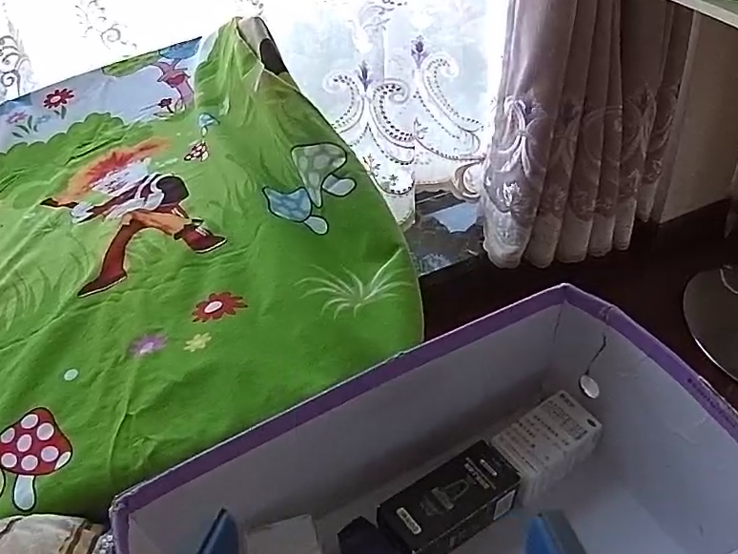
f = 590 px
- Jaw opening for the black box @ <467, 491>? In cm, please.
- About 5 cm
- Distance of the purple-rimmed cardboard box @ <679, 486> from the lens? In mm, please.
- About 333 mm
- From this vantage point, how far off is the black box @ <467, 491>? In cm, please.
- About 35 cm
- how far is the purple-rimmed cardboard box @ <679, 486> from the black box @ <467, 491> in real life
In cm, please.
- About 14 cm
